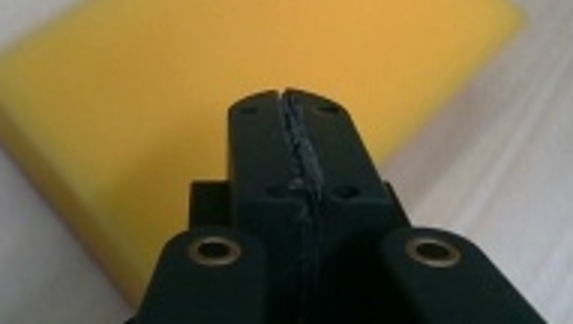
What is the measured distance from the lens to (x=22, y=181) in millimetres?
148

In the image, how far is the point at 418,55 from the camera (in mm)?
157

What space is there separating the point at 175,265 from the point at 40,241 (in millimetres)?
87

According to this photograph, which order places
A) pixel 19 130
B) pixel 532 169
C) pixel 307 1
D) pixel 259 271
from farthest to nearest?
pixel 532 169 → pixel 307 1 → pixel 19 130 → pixel 259 271

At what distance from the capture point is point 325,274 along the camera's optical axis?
80 mm

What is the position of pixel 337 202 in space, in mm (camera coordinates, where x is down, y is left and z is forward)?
(5, -6, 78)

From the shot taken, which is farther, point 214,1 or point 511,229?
point 511,229

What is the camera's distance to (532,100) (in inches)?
7.45

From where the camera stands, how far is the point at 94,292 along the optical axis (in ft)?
0.472

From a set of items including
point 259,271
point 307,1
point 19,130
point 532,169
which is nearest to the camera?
point 259,271

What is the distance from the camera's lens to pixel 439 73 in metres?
0.157

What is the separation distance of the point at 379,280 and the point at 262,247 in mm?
13

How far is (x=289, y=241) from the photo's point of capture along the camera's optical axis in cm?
7.9

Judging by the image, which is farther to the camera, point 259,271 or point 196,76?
point 196,76

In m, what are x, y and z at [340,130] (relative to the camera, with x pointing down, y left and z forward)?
(-0.005, -0.008, 0.095)

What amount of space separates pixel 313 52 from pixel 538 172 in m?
0.074

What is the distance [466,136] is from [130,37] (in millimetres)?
94

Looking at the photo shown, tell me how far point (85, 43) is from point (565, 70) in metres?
0.138

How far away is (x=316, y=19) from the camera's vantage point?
6.08 inches

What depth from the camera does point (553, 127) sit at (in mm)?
188

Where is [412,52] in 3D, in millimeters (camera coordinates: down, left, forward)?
(-26, -30, 157)
